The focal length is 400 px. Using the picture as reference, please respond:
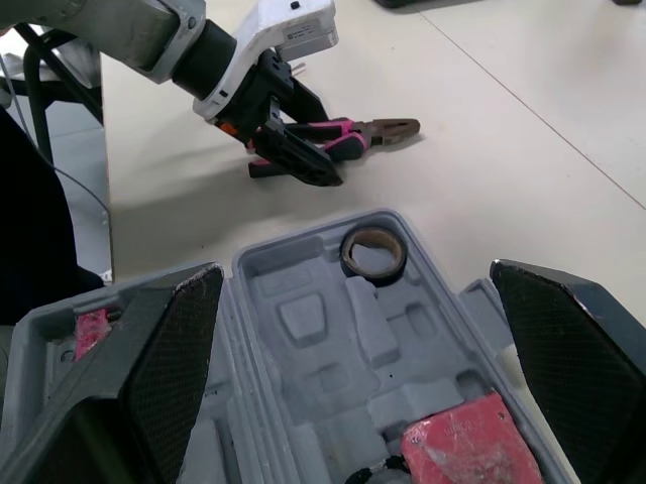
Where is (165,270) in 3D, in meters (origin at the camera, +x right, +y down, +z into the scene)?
(-0.107, 0.019, 0.264)

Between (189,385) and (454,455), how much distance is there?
0.154 meters

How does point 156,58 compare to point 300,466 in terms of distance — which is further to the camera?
point 156,58

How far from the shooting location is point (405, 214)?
29.3 cm

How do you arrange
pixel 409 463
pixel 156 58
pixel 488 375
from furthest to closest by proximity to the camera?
pixel 156 58, pixel 488 375, pixel 409 463

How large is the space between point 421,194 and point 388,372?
0.144m

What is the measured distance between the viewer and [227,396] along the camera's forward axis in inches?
8.21

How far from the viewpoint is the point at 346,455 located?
194 mm

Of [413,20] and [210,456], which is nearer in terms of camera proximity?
[210,456]

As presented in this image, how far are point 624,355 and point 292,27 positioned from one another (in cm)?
23.8

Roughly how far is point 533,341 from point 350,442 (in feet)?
0.465

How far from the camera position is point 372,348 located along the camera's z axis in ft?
0.736

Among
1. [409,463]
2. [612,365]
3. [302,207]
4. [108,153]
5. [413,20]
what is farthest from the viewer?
[413,20]

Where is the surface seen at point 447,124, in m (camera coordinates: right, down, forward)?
(0.110, -0.106, 0.356)

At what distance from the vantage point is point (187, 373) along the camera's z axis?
0.252 ft

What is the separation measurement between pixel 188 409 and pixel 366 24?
0.500 meters

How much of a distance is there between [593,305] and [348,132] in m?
0.291

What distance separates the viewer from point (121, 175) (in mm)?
329

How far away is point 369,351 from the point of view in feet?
0.733

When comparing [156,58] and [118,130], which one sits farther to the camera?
[118,130]

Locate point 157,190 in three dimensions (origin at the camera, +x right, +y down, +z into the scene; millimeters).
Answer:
(-134, -42, 317)

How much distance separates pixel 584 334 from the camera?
67mm

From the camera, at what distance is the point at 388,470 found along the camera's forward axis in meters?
0.190
